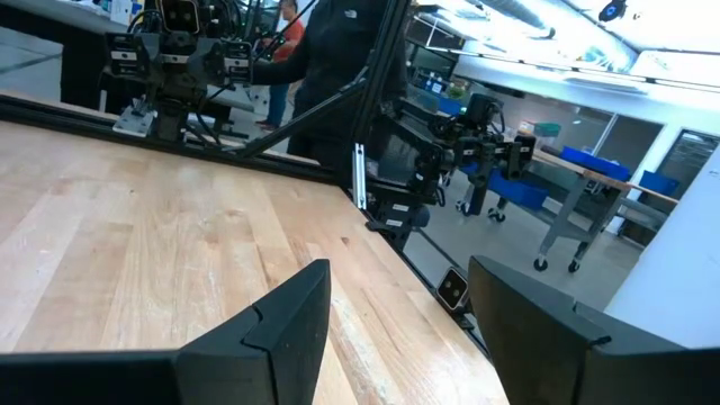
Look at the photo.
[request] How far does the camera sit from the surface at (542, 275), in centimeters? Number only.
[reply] 333.6
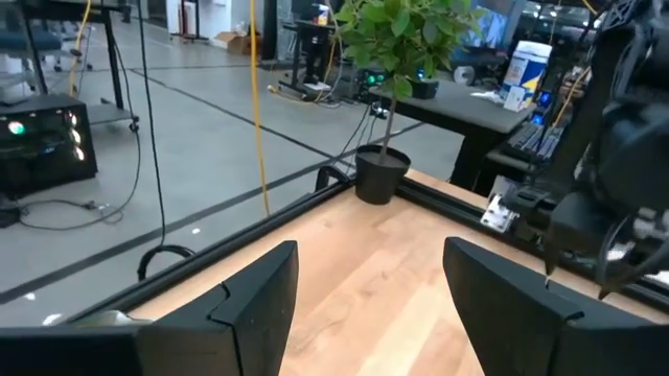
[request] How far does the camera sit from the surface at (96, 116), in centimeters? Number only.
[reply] 279.6
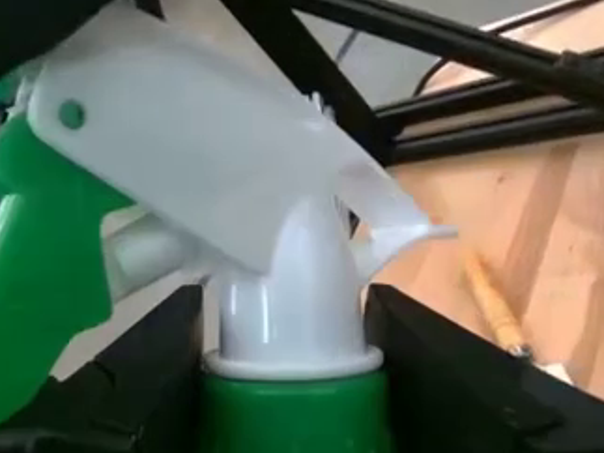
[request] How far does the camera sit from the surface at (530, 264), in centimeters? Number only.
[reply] 43.4
